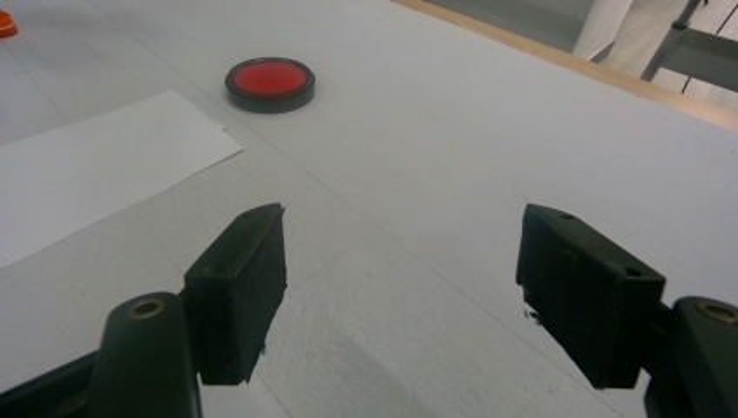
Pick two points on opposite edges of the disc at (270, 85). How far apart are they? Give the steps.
Physical size ≈ 6.5 cm
Endpoints: (227, 85), (314, 85)
Size in the image = 314 - 227 = 87 px
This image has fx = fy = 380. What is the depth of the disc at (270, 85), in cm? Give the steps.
Depth = focal length * physical size / size in the image = 380 * 6.5 / 87 = 28.4 cm
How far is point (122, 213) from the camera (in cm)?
20.3
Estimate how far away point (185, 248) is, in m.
0.189
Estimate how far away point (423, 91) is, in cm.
32.0
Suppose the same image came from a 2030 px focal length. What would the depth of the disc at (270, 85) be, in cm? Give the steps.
Depth = focal length * physical size / size in the image = 2030 * 6.5 / 87 = 151.7 cm
